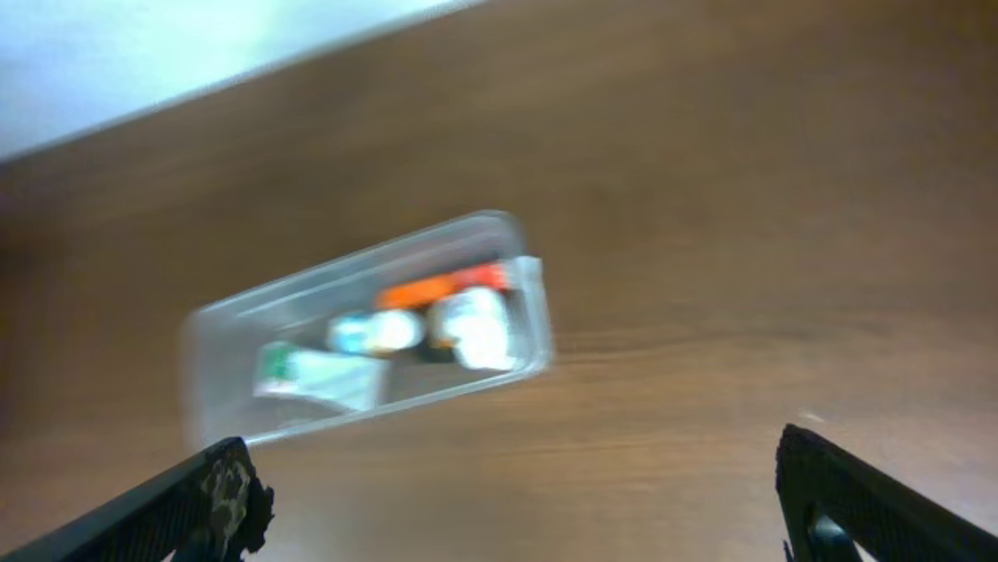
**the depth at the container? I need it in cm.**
50.7

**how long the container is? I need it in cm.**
33.8

